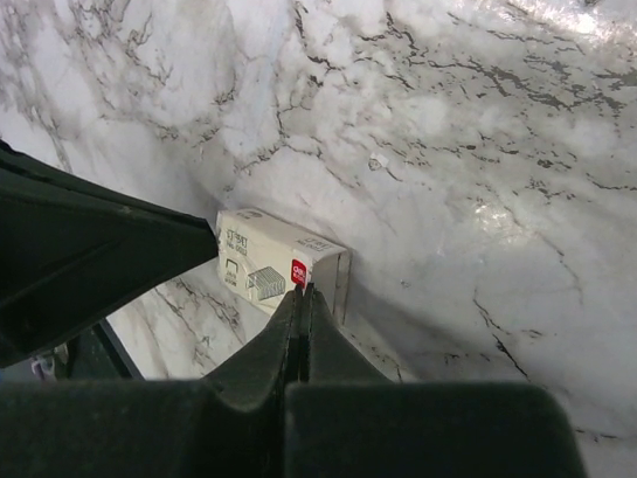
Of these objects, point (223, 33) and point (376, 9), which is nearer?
point (376, 9)

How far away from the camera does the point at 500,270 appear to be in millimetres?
119

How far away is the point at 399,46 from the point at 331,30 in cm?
2.8

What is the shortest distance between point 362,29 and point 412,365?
105 millimetres

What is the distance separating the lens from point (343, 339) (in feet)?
0.334

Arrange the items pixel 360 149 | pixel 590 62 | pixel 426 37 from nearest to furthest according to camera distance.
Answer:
1. pixel 590 62
2. pixel 426 37
3. pixel 360 149

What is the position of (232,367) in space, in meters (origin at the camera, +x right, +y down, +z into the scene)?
(-0.016, 0.024, 0.087)

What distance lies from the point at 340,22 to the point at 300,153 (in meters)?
0.045

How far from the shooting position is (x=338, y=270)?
0.152 m

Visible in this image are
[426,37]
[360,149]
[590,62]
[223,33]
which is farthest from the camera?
[223,33]

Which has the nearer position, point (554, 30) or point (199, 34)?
point (554, 30)

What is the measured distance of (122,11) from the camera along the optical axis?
0.817 ft

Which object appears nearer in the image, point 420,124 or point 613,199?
point 613,199

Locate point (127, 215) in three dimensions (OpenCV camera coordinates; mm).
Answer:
(-69, -8, 166)

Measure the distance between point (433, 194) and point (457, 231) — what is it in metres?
0.013

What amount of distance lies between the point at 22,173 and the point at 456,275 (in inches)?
5.81

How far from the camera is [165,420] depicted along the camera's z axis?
33 mm

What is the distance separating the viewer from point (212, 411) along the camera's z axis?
3.9 centimetres

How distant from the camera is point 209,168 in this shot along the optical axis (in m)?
0.210

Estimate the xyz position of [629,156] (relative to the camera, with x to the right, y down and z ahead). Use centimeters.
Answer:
(6.6, -1.8, 9.5)

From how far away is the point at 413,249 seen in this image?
13.8cm

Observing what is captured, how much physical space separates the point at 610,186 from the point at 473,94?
0.130ft

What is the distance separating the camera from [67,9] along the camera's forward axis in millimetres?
305
